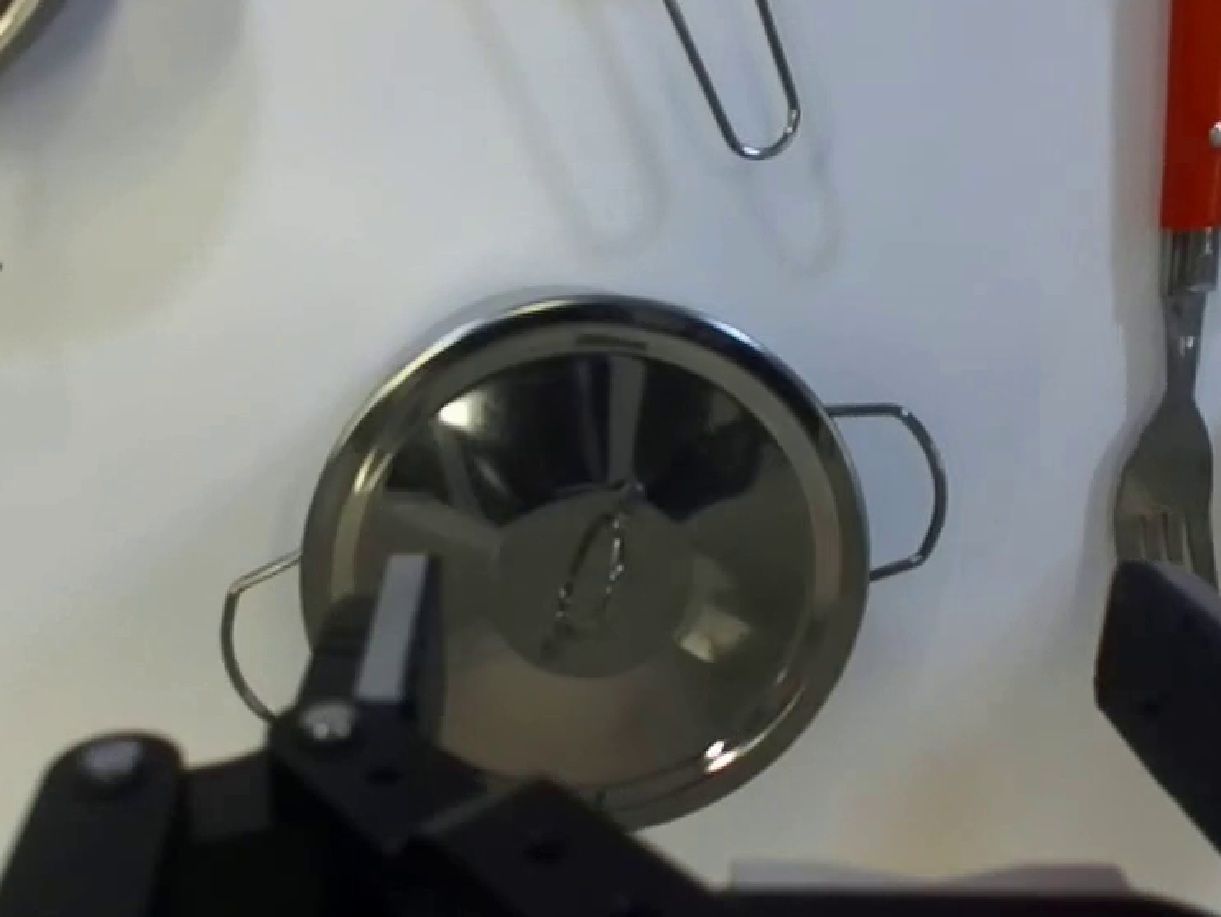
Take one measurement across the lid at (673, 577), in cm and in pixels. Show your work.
Physical size ≈ 10.2 cm
Edges: (353, 425), (847, 661)
Size in pixels = √((847 - 353)² + (661 - 425)²) = 547 px
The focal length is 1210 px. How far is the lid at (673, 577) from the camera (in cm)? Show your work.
Distance from the camera = focal length × physical size / size in pixels = 1210 × 10.2 / 547 = 22.6 cm
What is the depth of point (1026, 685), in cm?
29.5
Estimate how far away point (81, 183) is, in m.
0.25
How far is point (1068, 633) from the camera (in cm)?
29.2
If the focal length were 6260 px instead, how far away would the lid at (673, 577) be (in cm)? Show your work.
Distance from the camera = focal length × physical size / size in pixels = 6260 × 10.2 / 547 = 116.7 cm
